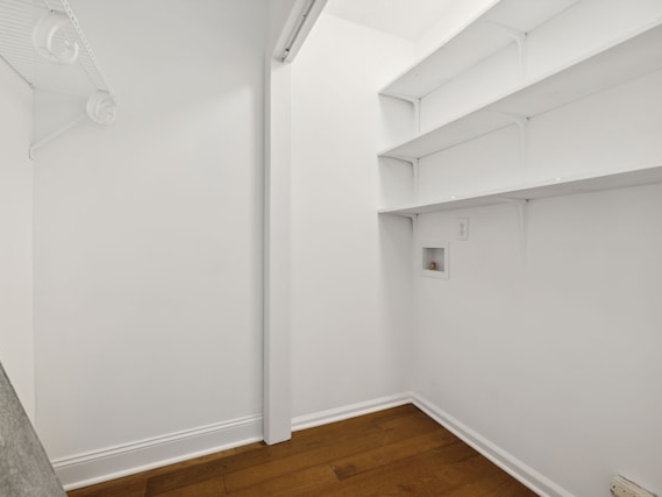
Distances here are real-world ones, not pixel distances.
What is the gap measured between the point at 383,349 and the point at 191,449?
1289 mm

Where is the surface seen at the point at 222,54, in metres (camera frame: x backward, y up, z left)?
(-1.75, 1.08, 0.60)

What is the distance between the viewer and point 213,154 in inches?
68.2

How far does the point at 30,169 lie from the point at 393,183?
1977 mm

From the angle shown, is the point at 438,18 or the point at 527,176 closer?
the point at 527,176

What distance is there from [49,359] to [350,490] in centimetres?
151

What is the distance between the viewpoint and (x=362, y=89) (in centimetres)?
214

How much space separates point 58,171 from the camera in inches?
56.7

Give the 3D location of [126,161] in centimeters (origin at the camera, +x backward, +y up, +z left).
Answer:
(-155, 43, 101)

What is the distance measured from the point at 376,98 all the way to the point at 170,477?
251 cm

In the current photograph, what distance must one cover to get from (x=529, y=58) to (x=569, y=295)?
1.13m

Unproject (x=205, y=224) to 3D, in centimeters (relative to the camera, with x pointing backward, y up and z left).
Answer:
(-172, 13, 69)

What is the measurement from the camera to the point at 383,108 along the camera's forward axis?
2.22 metres

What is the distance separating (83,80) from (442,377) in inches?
97.7

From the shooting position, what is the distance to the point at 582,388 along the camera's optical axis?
1.32m

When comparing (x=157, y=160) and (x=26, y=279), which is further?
(x=157, y=160)

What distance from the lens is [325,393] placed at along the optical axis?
2025 millimetres

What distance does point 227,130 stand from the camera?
1.76 meters

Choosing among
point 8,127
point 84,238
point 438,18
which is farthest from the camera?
point 438,18

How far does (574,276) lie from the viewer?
1.36m

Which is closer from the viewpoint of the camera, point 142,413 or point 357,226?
point 142,413

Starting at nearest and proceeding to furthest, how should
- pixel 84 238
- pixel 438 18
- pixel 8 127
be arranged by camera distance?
pixel 8 127 → pixel 84 238 → pixel 438 18

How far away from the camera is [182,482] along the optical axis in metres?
1.51
